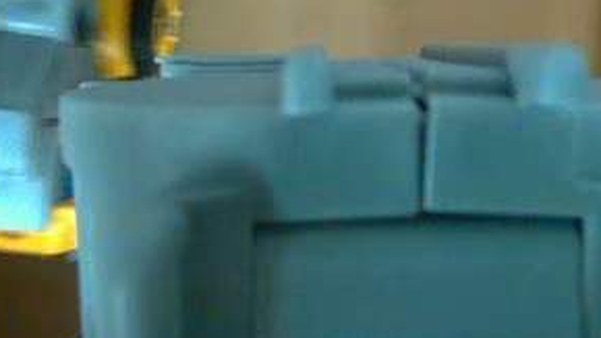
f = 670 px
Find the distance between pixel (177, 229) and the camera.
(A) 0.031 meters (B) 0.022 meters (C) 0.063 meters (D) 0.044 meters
(C)
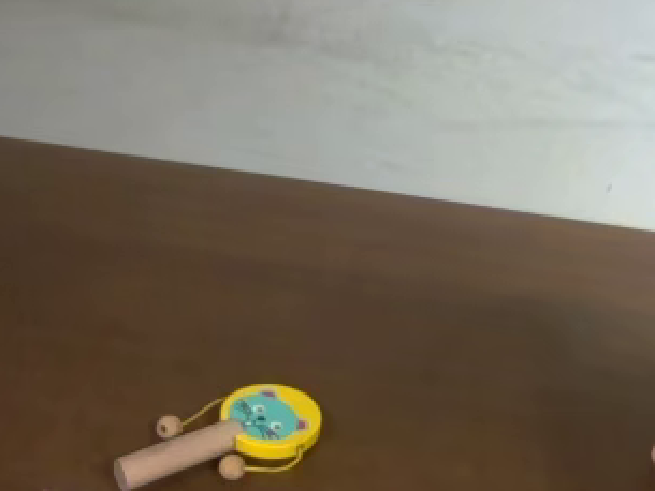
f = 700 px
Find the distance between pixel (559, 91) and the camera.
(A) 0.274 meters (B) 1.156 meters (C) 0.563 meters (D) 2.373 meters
(C)
